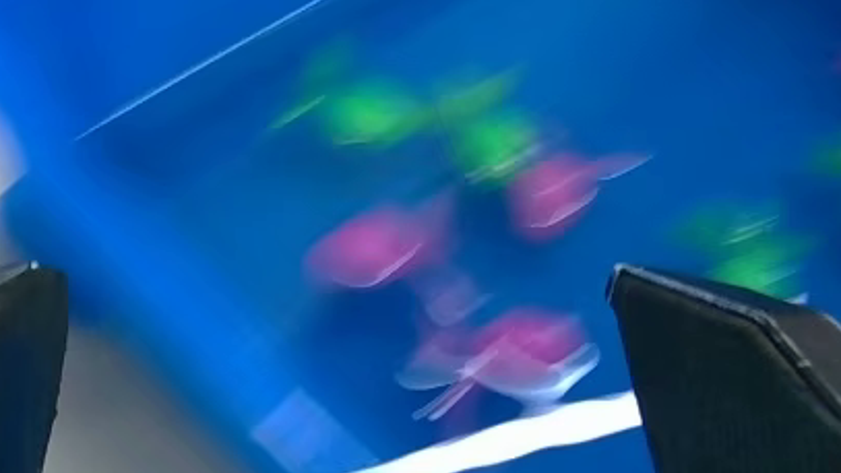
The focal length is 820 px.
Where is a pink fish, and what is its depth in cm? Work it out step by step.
Position in the image: (554, 191)
Opposite edges: (548, 154), (590, 203)
Apparent size = sqrt((590 - 548)**2 + (203 - 154)**2) = 65 px
Real size ~ 1.8 cm
Distance = focal length * real size / apparent size = 820 * 1.8 / 65 = 22.7 cm
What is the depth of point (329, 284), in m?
0.20
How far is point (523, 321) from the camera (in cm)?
19.7
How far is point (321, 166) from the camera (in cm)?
22.0
